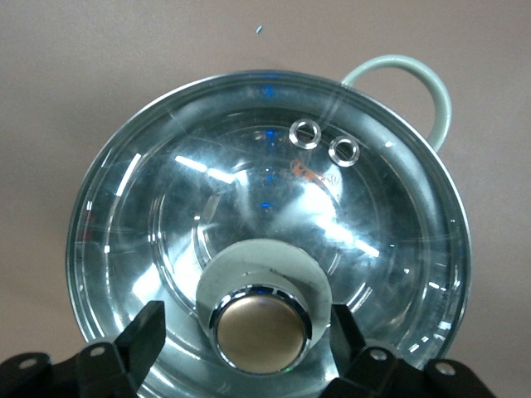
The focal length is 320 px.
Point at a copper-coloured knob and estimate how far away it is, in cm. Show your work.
Pixel: (261, 326)
Edge pixels: (229, 303), (290, 364)
Size in pixels = √((290 - 229)² + (364 - 303)²) = 86 px
Actual size ≈ 3.7 cm
Distance = focal length · actual size / size in pixels = 320 · 3.7 / 86 = 13.8 cm
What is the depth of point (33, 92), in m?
0.30
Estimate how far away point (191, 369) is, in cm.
21.8
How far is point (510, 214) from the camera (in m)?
0.31
